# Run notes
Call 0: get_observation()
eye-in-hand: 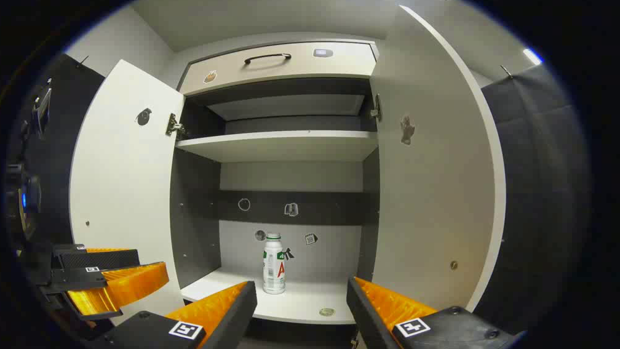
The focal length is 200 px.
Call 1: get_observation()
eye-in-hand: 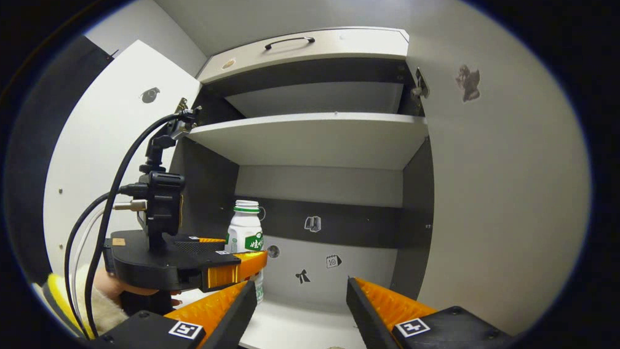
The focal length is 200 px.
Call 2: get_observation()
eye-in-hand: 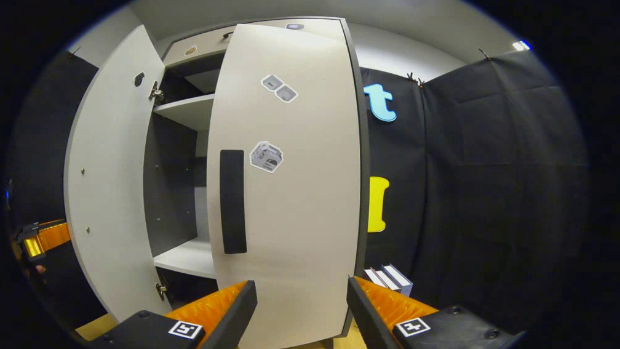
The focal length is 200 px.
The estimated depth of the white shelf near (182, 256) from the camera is 0.40 m.
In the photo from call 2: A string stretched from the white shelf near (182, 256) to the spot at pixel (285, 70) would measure 0.55 m.
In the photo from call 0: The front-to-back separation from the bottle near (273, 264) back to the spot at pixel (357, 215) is 0.14 m.
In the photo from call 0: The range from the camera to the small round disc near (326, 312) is 0.35 m.
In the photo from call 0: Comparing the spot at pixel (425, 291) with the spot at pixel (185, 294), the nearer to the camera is the spot at pixel (425, 291).
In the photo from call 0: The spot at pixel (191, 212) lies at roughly 0.47 m from the camera.
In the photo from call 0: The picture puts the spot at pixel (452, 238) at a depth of 0.13 m.
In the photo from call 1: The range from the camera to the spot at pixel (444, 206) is 0.17 m.
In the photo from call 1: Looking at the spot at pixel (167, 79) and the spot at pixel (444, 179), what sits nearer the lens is the spot at pixel (444, 179).
